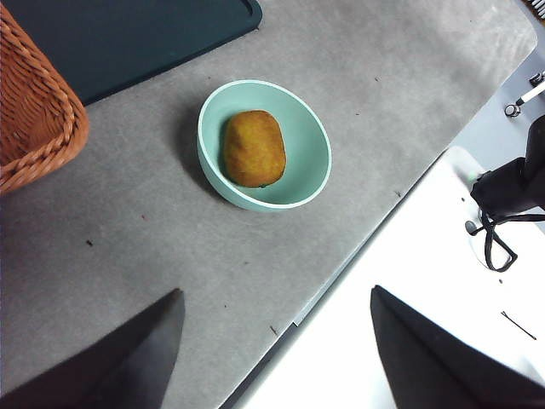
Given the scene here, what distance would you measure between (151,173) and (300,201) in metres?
0.127

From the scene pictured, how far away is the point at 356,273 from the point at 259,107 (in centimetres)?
18.5

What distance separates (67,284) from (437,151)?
438 millimetres

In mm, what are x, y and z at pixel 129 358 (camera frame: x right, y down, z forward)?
(-33, 34, 85)

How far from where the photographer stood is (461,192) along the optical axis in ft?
1.610

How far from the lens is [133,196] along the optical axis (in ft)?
1.021

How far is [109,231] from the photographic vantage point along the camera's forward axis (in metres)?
0.294

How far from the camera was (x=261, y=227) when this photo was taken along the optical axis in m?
0.353

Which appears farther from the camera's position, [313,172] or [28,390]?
[313,172]

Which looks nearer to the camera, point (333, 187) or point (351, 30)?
point (333, 187)

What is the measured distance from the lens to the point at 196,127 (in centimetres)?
36.1

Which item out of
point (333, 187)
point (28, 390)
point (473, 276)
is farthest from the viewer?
point (473, 276)

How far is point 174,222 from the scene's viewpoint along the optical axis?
0.318 meters

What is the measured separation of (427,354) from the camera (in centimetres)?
8.4

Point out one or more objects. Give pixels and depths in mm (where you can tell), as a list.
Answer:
- cable [488,242]
- dull orange-brown fruit [253,147]: 324 mm
- dark rectangular plate [128,38]: 357 mm
- teal bowl [313,149]: 360 mm
- wicker basket [30,111]: 268 mm

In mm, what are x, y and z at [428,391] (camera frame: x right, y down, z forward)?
(32, 40, 84)

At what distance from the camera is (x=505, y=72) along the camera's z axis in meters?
0.658

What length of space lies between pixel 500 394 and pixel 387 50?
1.768 feet
